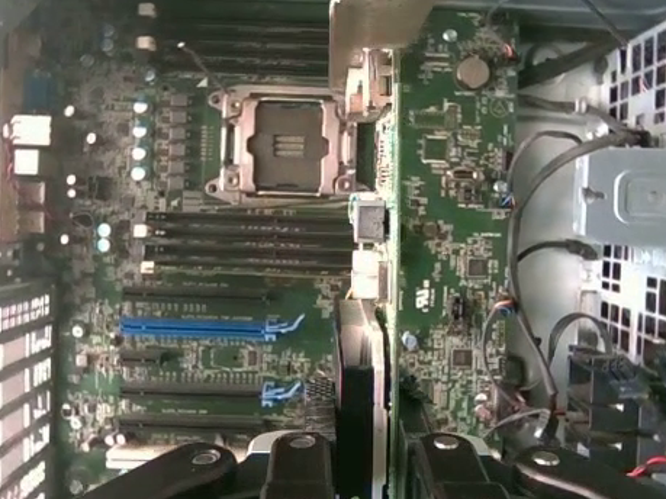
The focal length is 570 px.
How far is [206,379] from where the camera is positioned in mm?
367

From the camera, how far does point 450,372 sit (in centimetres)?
36.7

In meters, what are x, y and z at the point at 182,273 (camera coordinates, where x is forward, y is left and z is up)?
(0.360, 0.095, -0.015)

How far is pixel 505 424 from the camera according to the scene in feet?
1.184

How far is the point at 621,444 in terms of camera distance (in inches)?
11.54

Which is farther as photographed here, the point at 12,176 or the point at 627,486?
the point at 12,176

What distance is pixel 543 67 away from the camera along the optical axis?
36.7cm

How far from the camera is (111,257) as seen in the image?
0.361 metres

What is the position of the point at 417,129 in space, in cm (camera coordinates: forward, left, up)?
(35.8, -5.3, 7.6)

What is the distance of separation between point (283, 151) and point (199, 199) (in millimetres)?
61

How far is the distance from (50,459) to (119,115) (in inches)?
8.66

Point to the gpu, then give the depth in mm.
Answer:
(360, 377), 132 mm

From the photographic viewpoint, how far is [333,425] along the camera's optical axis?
5.05 inches

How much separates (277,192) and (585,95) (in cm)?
21.4

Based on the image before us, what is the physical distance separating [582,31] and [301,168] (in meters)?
0.206

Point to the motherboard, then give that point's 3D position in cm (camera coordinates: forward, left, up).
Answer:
[457, 187], at (36.0, -7.9, 3.9)

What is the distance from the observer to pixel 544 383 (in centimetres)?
36.9

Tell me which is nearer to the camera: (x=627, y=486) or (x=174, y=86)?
(x=627, y=486)

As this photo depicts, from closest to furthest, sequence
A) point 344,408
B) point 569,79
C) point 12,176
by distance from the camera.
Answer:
point 344,408
point 12,176
point 569,79
